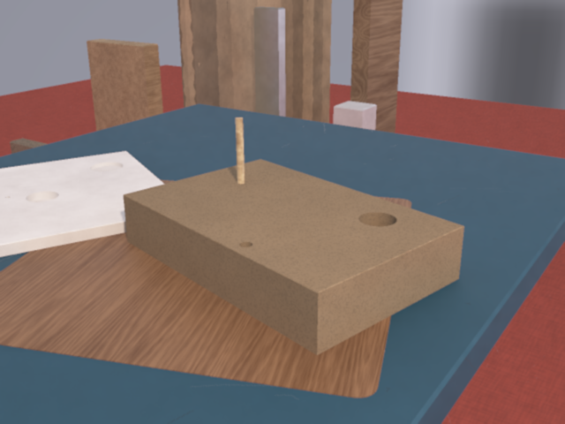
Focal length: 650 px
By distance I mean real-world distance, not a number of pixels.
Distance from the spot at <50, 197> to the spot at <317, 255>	32.0 centimeters
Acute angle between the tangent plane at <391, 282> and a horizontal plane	90°
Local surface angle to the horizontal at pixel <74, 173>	0°
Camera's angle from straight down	69°
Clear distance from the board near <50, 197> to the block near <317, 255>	0.5 centimeters
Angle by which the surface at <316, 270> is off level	0°
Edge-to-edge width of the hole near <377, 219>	2.7 centimeters
